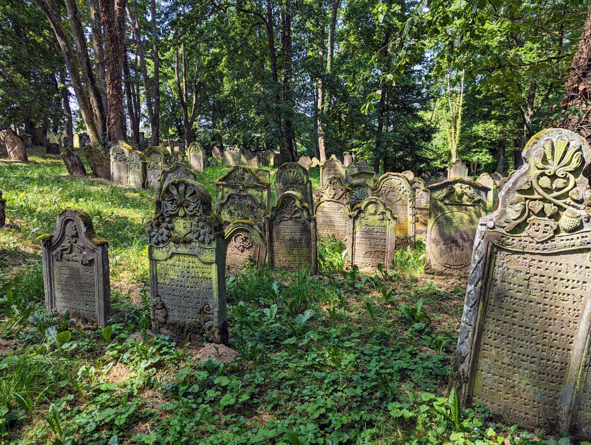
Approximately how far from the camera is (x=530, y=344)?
2.67 meters

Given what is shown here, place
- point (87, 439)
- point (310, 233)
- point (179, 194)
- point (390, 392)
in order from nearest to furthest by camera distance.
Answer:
point (87, 439) < point (390, 392) < point (179, 194) < point (310, 233)

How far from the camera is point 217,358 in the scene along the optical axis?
340 cm

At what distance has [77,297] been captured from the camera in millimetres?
3943

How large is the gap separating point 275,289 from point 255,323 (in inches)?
29.1

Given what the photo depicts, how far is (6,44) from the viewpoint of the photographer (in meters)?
18.7

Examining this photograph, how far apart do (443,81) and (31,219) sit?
22.2 meters

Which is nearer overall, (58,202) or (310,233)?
(310,233)

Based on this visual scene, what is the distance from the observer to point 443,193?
5.96 m

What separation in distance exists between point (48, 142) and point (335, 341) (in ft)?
80.3

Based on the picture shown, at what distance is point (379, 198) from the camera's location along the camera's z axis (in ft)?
21.8

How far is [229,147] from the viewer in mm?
23406

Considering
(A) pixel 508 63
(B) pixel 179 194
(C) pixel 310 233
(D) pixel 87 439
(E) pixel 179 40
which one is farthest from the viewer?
(E) pixel 179 40

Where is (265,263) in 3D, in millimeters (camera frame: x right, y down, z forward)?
(-536, 732, 6109)

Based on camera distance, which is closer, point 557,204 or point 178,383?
point 557,204

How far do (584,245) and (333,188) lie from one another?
5503mm

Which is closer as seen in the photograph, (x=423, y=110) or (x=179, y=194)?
(x=179, y=194)

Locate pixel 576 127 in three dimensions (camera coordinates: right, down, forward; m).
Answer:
(3.33, -1.12, 4.00)

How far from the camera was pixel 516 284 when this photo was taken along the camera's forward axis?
2.67m

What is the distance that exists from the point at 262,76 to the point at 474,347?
662 inches

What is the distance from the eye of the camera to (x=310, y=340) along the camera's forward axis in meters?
3.85

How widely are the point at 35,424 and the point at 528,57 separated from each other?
1720cm

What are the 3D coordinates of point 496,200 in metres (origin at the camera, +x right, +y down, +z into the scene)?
(3.11, -0.33, 5.25)
